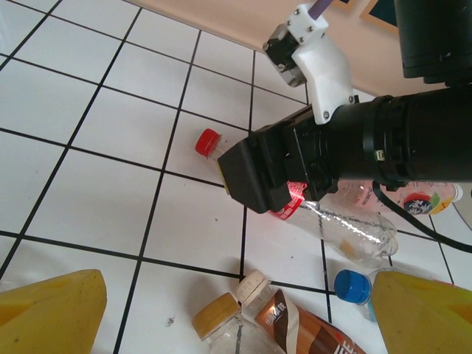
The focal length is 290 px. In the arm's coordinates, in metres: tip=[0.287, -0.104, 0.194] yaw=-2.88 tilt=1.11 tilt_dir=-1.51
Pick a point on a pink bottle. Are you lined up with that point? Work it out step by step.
Pink bottle: at (422, 197)
Going straight down, the gripper lands at: (154, 342)
Gap right in the image ≈ 0.303 m
Gap up in the image ≈ 0.167 m
Image right, in the arm's axes = (cos(yaw), sin(yaw)) = (cos(-2.88), sin(-2.88)) = (-0.966, -0.259)
Image up, in the arm's axes = (-sin(yaw), cos(yaw)) = (0.259, -0.966)
Move = gap right × image right + gap up × image up = 0.303 × (-0.966, -0.259) + 0.167 × (0.259, -0.966) = (-0.249, -0.240) m
Goal = tip + move = (0.287, -0.104) + (-0.249, -0.240) = (0.038, -0.344) m
Length of the move = √((-0.249)² + (-0.240)²) = 0.346 m
Lined up (within 0.02 m)? 0.346 ≥ 0.02, so no
